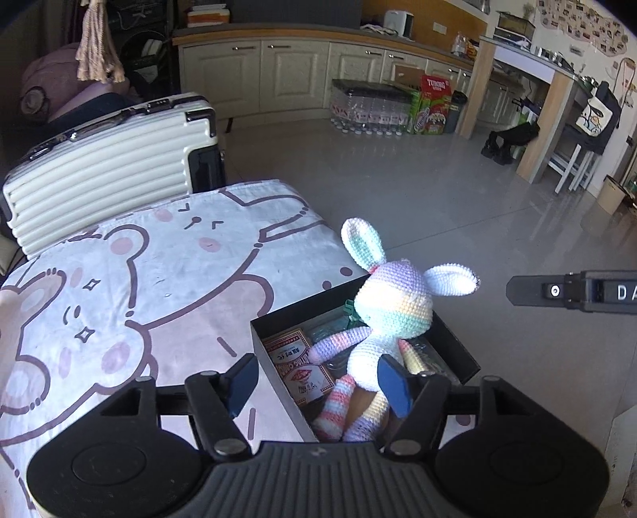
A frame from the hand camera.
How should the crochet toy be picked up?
Gently, around its soft body.
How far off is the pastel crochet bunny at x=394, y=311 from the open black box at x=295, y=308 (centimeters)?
10.7
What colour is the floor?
The floor is grey.
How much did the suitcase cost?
Can't tell from the photo.
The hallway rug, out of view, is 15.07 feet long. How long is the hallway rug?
15.07 feet.
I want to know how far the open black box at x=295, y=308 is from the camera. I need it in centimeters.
32.8
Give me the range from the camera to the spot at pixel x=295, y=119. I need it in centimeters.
133.8
